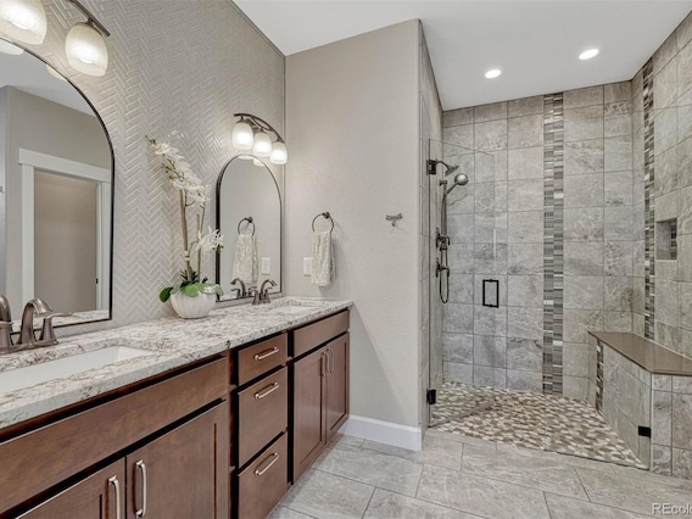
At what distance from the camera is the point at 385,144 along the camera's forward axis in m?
2.31

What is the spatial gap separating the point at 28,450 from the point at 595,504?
2.30 meters

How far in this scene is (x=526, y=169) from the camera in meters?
3.28

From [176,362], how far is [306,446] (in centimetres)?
106

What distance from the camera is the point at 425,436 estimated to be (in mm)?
2358

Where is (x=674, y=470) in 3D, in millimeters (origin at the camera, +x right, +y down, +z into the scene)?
(1842, 1186, 1947)

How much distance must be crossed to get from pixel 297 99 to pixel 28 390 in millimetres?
2432

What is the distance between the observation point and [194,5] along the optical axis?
6.05 ft

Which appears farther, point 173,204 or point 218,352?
point 173,204

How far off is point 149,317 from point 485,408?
260 centimetres

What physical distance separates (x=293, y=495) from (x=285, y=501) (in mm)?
53

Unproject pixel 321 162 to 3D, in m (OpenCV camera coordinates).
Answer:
(-0.18, -0.71, 2.51)

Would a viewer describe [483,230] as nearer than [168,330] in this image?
No

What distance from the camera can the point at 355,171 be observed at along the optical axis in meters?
2.40

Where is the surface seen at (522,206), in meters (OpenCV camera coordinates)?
(1.68, -0.51, 3.29)

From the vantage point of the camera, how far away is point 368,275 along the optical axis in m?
2.36

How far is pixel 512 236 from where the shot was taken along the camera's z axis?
3.33 meters

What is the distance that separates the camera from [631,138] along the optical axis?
2.96 m

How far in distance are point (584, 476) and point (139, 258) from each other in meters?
2.61

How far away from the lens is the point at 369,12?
217 centimetres

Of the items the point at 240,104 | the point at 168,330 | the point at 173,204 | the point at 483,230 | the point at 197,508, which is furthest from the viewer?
the point at 483,230

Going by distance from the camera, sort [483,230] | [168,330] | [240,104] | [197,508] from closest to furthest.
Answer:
1. [197,508]
2. [168,330]
3. [240,104]
4. [483,230]

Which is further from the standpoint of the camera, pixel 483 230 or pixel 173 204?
pixel 483 230
